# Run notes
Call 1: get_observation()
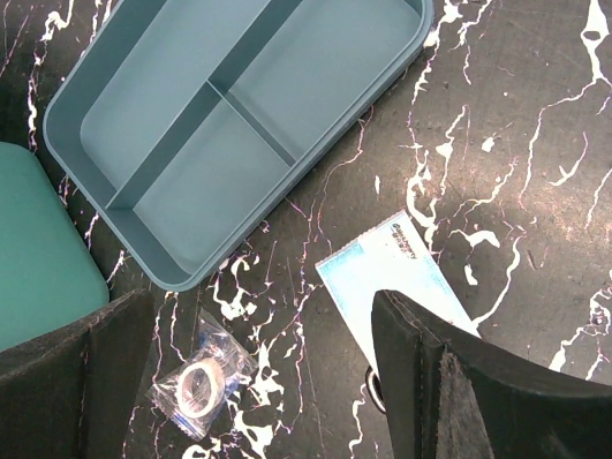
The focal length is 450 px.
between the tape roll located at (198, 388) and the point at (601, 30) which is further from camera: Between the point at (601, 30) and the tape roll located at (198, 388), the one that lies farther from the camera is the tape roll located at (198, 388).
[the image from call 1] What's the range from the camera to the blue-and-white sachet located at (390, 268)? The depth of the blue-and-white sachet located at (390, 268) is 24.6 cm.
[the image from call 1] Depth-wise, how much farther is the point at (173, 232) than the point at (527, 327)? Compared with the point at (527, 327), the point at (173, 232) is farther from the lens by 6.0 cm.
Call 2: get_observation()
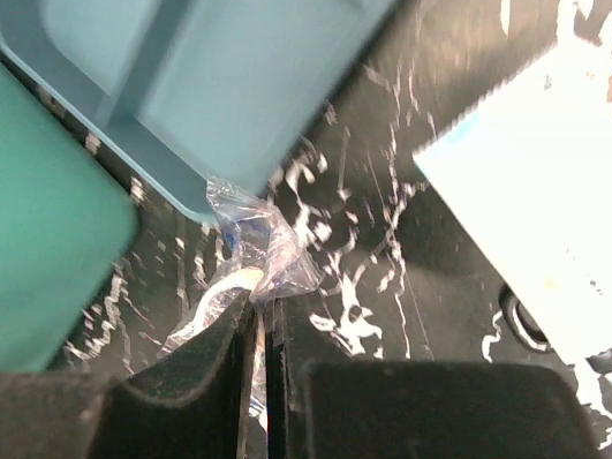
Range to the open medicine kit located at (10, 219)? The distance between the lens and the open medicine kit located at (10, 219) is 17.4 cm.
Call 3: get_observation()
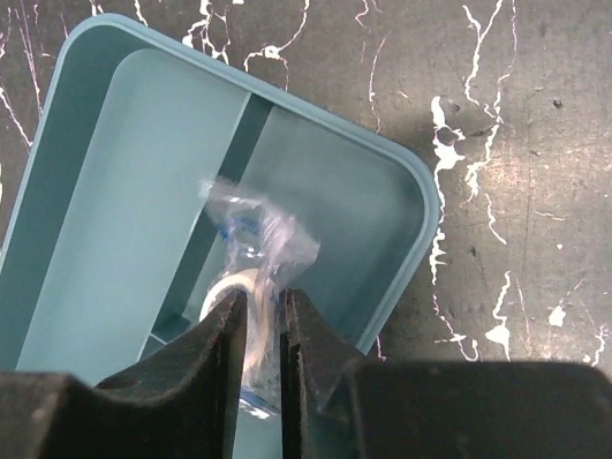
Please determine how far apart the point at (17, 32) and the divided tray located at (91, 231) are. The divided tray located at (91, 231) lies at a distance from the point at (17, 32) of about 10.0 cm.
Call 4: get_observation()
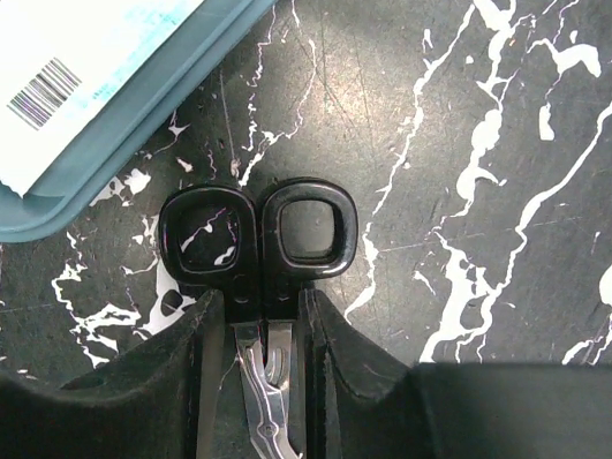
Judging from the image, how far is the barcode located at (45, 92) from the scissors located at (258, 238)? The distance of the barcode located at (45, 92) from the scissors located at (258, 238) is about 7.2 cm.
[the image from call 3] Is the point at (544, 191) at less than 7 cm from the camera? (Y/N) N
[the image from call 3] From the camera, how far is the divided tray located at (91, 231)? The range from the camera to the divided tray located at (91, 231) is 20.9 cm.
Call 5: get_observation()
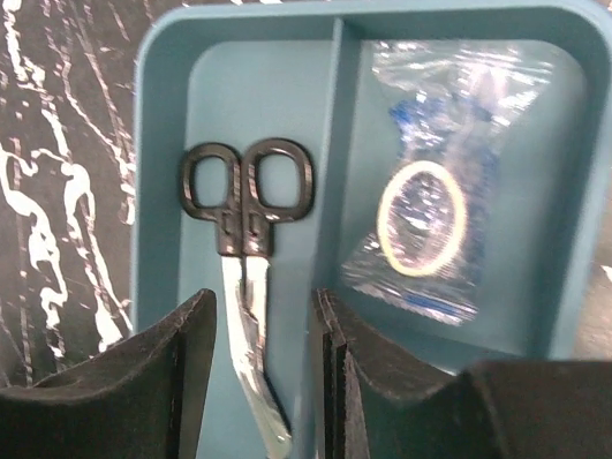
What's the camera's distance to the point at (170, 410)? The estimated depth of the point at (170, 410) from the camera is 8.3 cm.
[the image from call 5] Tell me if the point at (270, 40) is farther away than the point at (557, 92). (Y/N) Y
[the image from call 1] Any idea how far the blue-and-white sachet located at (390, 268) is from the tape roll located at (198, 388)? As the crow flies, the blue-and-white sachet located at (390, 268) to the tape roll located at (198, 388) is 14.1 cm.
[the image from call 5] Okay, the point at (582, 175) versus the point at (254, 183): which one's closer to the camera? For the point at (582, 175) versus the point at (254, 183), closer to the camera is the point at (582, 175).
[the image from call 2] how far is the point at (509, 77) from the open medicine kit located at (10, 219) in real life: A straight line from the open medicine kit located at (10, 219) to the point at (509, 77) would be 19.7 cm long.
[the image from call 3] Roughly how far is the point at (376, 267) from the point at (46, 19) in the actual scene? The straight-line distance between the point at (376, 267) and the point at (46, 19) is 18.5 cm.
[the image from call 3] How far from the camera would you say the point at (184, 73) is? The z-distance from the camera to the point at (184, 73) is 18.9 cm.
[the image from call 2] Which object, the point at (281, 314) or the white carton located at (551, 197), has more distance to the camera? Of the point at (281, 314) and the white carton located at (551, 197), the one farther from the camera is the white carton located at (551, 197).
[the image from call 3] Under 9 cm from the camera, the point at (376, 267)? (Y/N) N
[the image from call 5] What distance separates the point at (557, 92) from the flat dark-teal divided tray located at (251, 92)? Measured in 3D, the distance from the point at (557, 92) to the flat dark-teal divided tray located at (251, 92) is 10.7 cm.
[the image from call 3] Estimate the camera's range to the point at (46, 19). The image puts the point at (46, 19) at a depth of 20.5 cm.
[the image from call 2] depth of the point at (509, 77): The point at (509, 77) has a depth from the camera of 16.5 cm.
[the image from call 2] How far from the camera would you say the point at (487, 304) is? The point at (487, 304) appears at a camera distance of 19.0 cm.
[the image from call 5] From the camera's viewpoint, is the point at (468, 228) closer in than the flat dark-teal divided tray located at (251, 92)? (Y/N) Y
